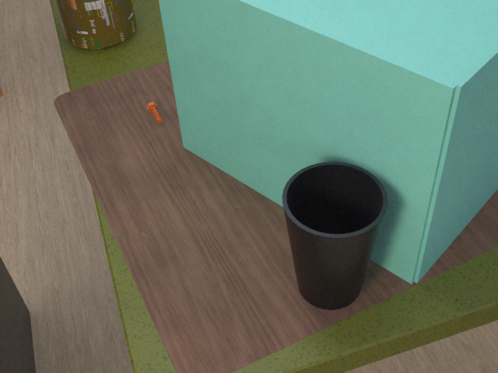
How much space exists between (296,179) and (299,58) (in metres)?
0.085

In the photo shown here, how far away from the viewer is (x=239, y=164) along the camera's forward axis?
0.583m

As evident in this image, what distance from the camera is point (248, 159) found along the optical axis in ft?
1.863

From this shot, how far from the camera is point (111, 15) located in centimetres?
73.9

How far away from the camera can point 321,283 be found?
0.466 m

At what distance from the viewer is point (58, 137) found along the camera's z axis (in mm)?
2096

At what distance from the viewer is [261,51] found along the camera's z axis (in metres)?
0.471

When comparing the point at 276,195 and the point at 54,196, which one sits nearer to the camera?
the point at 276,195

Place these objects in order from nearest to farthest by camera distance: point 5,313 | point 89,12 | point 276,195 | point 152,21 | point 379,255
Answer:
point 379,255 → point 276,195 → point 89,12 → point 152,21 → point 5,313

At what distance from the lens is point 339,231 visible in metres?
0.504

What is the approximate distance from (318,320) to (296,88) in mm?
176

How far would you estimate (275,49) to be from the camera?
1.505ft

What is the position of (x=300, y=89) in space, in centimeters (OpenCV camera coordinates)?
(3.7, -7.0, 46.5)

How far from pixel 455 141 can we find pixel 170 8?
0.251 meters

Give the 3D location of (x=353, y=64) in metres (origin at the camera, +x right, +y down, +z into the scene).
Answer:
(0.068, -0.079, 0.415)

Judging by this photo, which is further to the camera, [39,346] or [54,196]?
[54,196]

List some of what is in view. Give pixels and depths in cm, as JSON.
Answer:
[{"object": "bolt", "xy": [153, 109], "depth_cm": 67.0}]

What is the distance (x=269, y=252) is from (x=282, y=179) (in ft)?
0.208
